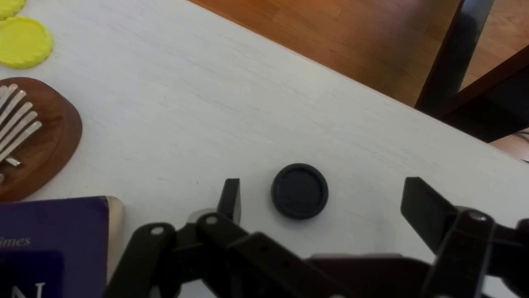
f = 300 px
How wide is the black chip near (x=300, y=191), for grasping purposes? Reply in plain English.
My estimate is 3.2 cm.
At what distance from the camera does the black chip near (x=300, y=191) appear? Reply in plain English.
16.7 cm, roughly.
